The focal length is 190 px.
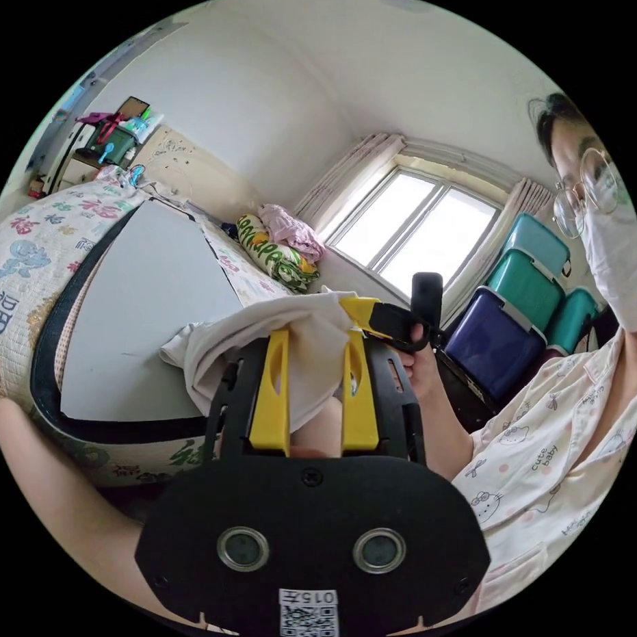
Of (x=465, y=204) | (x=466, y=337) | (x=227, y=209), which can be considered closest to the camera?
(x=466, y=337)

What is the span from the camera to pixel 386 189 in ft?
8.37

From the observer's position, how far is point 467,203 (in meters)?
1.80

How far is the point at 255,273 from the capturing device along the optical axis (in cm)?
153.6

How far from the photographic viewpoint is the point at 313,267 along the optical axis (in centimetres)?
225.7

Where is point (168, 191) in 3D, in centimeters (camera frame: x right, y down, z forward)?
(-168.5, -146.7, 148.6)

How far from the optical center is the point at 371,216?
2589 millimetres

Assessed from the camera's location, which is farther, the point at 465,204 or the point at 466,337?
the point at 465,204

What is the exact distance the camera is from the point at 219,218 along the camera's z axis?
7.736 ft

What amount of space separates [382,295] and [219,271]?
1581 mm

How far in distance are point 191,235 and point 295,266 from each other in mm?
1154

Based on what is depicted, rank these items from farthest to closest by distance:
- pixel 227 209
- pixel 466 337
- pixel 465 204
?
pixel 227 209, pixel 465 204, pixel 466 337

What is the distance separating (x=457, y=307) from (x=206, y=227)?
244.6cm

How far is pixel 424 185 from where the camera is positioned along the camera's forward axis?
2207mm

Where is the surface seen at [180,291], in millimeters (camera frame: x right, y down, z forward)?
(-423, -86, 496)

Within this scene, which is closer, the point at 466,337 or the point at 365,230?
the point at 466,337

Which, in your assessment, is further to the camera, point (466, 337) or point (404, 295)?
point (404, 295)

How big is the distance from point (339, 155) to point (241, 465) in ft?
12.85

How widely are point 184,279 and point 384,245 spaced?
7.653ft

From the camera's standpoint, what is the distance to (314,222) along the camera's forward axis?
250.5 centimetres

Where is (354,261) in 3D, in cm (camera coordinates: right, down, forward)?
(45.0, -70.4, 230.3)

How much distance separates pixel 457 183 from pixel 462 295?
1.90 m

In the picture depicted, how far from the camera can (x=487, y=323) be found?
0.80 metres
